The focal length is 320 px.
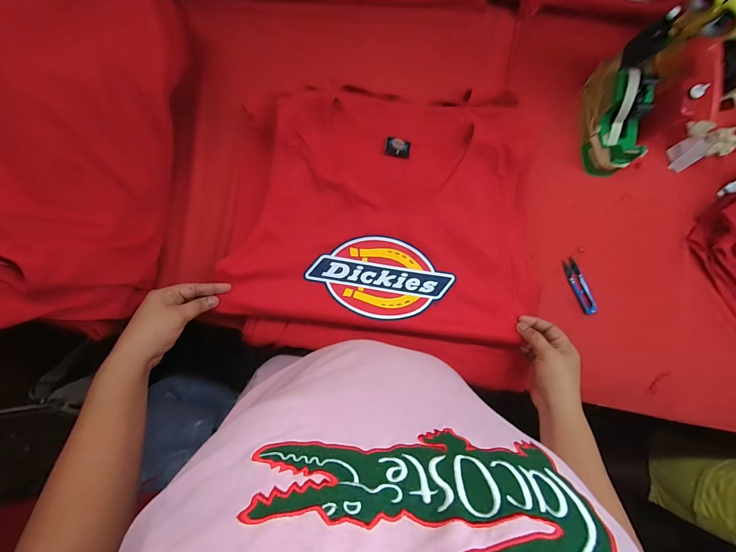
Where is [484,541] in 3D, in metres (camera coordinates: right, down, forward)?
(0.058, 0.132, 0.159)

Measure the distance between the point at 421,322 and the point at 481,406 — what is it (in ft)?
0.73

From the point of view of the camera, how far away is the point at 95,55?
408mm

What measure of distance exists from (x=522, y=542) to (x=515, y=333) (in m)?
0.39

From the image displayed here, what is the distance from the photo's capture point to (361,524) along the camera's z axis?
0.529 feet

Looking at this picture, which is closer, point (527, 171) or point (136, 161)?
point (136, 161)

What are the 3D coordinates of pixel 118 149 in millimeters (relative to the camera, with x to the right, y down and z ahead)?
(-348, -177, 447)

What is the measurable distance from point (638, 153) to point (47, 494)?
2.779 feet

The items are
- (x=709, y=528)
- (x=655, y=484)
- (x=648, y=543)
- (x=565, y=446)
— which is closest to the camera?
(x=565, y=446)

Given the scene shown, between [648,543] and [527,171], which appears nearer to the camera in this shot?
[527,171]

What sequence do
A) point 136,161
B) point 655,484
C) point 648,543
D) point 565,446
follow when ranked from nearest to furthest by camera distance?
1. point 565,446
2. point 136,161
3. point 655,484
4. point 648,543

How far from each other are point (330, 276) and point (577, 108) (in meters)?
0.53

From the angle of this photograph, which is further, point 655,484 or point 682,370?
point 655,484

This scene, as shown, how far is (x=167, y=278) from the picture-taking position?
53.1 centimetres

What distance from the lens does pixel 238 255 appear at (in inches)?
19.55

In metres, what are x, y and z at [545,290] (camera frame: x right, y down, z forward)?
(0.303, 0.025, 0.546)

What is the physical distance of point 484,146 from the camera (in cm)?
51.6

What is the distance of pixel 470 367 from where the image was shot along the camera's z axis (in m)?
0.52

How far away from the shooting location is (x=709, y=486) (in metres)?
0.69

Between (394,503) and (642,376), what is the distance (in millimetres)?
600

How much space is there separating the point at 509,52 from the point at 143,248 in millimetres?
693

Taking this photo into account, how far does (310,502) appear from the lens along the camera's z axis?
16.7 cm

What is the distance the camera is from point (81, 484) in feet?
1.02
